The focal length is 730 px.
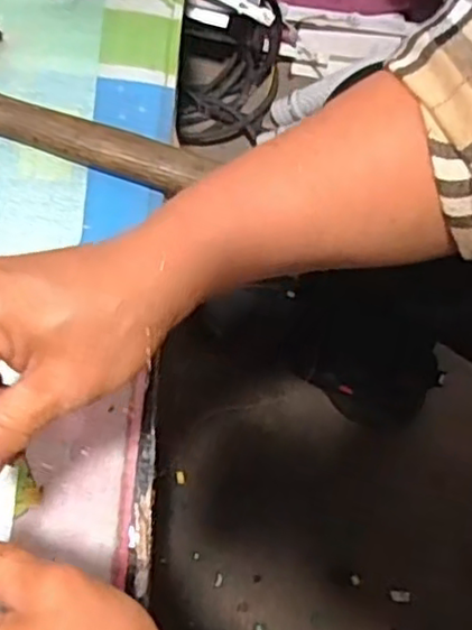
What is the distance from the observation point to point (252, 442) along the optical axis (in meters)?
0.789

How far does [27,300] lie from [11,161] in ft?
0.918

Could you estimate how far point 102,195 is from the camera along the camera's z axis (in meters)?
0.521

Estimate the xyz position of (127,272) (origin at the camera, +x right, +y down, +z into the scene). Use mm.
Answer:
(-43, -16, 283)

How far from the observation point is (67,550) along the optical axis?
451mm

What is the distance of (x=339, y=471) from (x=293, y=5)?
1.772 feet

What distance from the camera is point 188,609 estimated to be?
28.32 inches

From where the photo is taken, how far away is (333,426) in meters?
0.808

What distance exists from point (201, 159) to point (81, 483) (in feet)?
0.773

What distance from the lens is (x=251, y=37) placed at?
0.853 meters

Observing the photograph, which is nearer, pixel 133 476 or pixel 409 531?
pixel 133 476

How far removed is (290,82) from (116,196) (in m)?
0.470

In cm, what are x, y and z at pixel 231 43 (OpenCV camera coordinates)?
(-1.0, -31.7, 86.6)

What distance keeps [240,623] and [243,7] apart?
0.613m

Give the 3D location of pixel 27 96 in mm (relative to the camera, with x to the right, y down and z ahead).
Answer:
(-157, -164, 530)

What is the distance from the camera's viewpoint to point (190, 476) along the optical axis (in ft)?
2.506

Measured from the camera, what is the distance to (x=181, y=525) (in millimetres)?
747

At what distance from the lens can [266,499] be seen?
30.67 inches

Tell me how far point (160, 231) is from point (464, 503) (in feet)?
2.019
